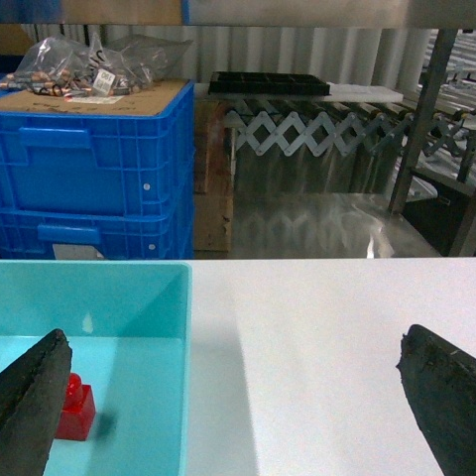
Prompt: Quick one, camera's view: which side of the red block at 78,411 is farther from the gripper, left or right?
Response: left

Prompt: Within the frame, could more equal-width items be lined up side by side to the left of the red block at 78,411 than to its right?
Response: no

